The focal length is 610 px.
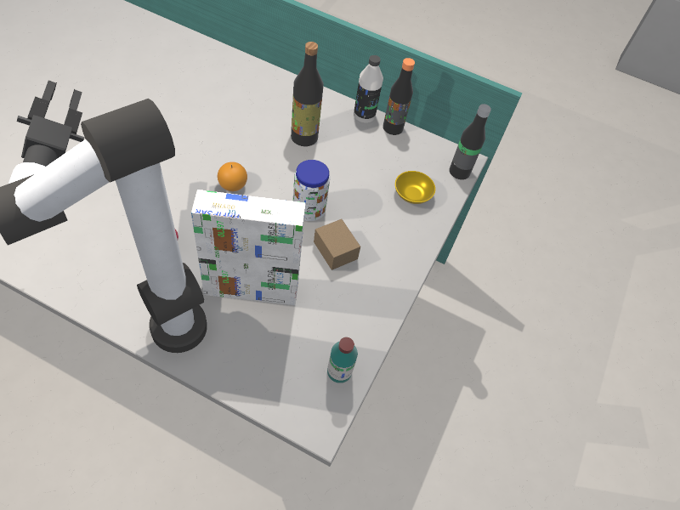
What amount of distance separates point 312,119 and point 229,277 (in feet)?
1.708

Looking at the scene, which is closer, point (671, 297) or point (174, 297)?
point (174, 297)

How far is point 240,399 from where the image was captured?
1249mm

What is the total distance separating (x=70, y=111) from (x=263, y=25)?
87.9 cm

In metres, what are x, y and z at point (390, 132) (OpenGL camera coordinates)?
(0.144, 0.349, -1.721)

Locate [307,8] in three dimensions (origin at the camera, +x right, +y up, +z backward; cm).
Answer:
(-9.4, 70.5, -173.5)

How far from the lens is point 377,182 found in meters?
1.621

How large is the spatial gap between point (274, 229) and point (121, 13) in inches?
46.38

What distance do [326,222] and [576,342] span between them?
1152mm

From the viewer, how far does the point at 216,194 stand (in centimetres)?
115.6

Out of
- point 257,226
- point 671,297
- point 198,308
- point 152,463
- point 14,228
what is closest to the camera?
point 14,228

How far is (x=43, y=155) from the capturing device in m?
1.034

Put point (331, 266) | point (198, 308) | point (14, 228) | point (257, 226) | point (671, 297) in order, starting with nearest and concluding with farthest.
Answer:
point (14, 228)
point (257, 226)
point (198, 308)
point (331, 266)
point (671, 297)

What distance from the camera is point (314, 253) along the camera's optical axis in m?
1.471

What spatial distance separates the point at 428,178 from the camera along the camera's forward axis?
1605 millimetres

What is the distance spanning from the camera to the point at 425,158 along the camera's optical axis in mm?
1689

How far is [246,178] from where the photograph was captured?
60.08 inches

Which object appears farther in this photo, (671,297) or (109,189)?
(671,297)

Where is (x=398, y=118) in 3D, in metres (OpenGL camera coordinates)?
(0.161, 0.377, -1.676)

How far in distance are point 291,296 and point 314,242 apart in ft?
0.606

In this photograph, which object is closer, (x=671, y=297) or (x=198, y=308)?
(x=198, y=308)

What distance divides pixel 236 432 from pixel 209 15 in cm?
130.8

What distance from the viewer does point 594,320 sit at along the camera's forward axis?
2.220 meters
